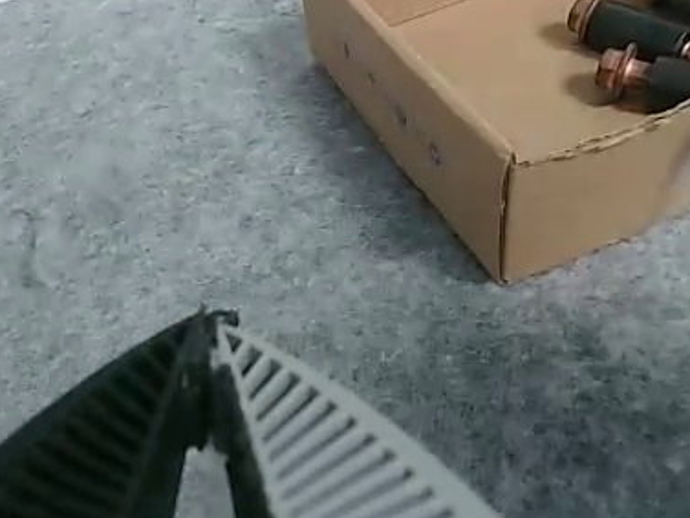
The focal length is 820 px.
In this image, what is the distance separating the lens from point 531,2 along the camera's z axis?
357 millimetres

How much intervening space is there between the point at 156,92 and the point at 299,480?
28.8cm

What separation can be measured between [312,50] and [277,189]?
81 millimetres

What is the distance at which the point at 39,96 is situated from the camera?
0.36 m

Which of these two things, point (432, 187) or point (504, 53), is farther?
point (504, 53)

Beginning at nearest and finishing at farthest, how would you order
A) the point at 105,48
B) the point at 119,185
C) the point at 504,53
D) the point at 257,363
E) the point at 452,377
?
the point at 257,363 < the point at 452,377 < the point at 119,185 < the point at 504,53 < the point at 105,48

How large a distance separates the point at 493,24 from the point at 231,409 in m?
0.28

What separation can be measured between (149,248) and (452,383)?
0.12 meters

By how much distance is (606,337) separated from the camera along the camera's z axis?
9.44 inches

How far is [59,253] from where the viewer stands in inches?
11.25

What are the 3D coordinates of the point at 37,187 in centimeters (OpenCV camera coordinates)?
(-12.1, -2.8, 31.3)

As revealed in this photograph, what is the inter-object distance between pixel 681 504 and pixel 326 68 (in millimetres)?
206

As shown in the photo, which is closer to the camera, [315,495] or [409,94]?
[315,495]

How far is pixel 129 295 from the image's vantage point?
0.27m

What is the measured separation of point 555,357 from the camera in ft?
0.78

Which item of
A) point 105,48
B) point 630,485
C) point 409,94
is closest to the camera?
point 630,485

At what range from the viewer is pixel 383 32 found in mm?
267

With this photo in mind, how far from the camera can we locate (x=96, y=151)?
1.066 feet

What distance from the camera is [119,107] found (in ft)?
1.13

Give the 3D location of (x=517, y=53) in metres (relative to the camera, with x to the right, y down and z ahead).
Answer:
(0.068, -0.082, 0.334)

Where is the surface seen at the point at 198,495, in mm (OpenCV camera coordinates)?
(-38, 62, 218)

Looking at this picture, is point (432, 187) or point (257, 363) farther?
point (432, 187)

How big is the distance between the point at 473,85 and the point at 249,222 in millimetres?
106
